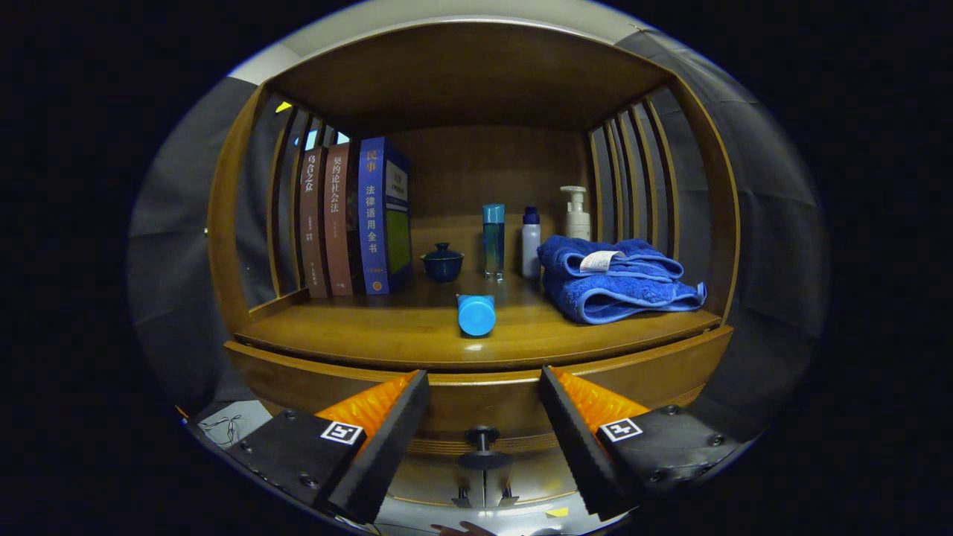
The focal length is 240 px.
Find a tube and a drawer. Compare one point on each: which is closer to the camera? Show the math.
Tube: pixel (477, 315), depth ≈ 20.5 cm
Drawer: pixel (484, 398), depth ≈ 14.0 cm
Comparison: 14.0 < 20.5
Answer: drawer
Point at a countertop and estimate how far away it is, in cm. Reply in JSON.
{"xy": [373, 327], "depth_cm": 22.6}
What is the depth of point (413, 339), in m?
0.201
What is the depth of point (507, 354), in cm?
17.3
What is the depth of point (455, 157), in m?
0.461
